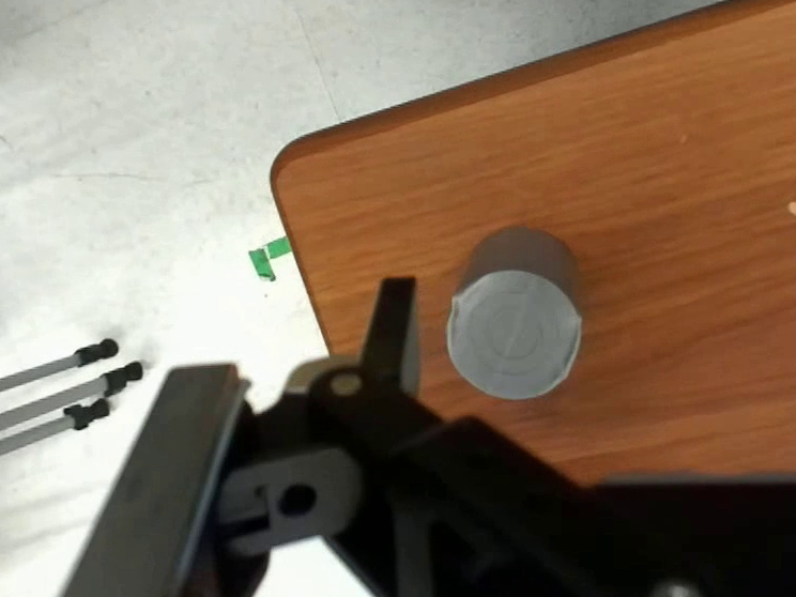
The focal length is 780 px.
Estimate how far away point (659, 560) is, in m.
0.073
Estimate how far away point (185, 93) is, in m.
1.069
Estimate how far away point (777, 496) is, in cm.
9.4
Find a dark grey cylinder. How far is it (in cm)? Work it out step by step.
Position in the image: (515, 328)
Endpoints: (453, 300), (581, 326)
Apparent size = sqrt((581 - 453)**2 + (326 - 300)**2) = 131 px
Actual size ~ 4.0 cm
Distance from the camera = focal length * actual size / apparent size = 780 * 4.0 / 131 = 23.8 cm
